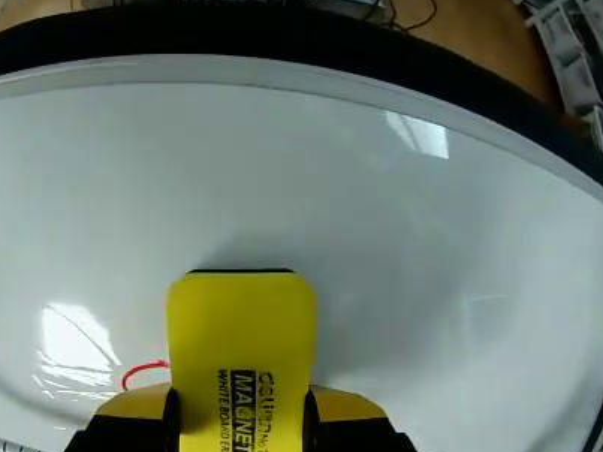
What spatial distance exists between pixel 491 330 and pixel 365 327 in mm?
89

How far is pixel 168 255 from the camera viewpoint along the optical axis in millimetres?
121

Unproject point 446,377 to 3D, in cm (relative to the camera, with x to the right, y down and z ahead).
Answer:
(8.5, 8.0, 14.9)

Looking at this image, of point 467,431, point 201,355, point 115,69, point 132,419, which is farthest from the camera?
point 467,431

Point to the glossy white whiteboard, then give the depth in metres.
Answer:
(427, 259), 0.148 metres

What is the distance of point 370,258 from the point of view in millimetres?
140

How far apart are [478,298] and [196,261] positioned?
149 millimetres

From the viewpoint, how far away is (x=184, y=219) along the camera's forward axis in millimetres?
124

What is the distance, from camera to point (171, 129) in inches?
4.90

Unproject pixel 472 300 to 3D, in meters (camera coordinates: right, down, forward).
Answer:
(0.096, 0.038, 0.154)

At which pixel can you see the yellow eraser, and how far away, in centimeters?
(243, 386), 9.1 centimeters

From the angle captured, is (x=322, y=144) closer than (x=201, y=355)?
No

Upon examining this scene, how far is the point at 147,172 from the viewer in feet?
0.397

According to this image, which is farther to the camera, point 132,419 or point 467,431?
point 467,431

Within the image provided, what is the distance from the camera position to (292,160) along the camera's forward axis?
0.135m

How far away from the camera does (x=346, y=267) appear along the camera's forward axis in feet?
0.452

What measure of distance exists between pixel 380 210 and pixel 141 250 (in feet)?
0.351

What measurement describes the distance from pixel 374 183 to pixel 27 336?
0.601 ft

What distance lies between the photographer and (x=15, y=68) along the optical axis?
0.349 ft
